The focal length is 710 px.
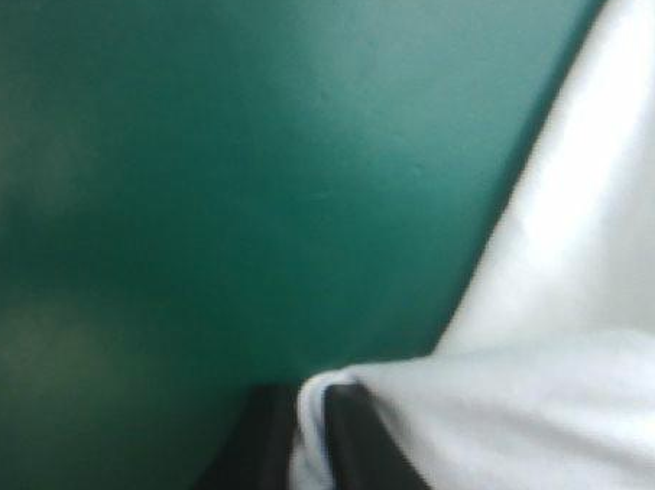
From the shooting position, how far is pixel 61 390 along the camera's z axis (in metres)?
0.110

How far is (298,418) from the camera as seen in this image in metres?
0.110

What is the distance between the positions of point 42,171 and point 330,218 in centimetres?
4.1

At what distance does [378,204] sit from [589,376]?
0.126 ft

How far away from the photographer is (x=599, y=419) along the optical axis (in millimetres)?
102

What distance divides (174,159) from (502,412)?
0.195 ft

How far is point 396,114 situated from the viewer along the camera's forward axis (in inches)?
3.99

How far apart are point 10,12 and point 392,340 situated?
7.2 centimetres

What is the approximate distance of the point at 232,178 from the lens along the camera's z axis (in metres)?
0.101

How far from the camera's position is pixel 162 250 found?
104mm

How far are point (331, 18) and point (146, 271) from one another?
1.76 inches

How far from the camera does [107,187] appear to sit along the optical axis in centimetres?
10.0

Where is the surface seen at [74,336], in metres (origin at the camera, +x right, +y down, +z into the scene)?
(-0.038, 0.014, 0.107)

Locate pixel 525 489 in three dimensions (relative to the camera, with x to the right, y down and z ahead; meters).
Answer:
(0.029, 0.036, 0.107)

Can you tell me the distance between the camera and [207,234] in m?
0.104

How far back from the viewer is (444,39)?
0.323ft

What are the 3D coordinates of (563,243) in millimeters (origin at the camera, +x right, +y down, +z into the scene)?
(34, 0, 104)

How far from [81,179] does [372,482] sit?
5.6cm
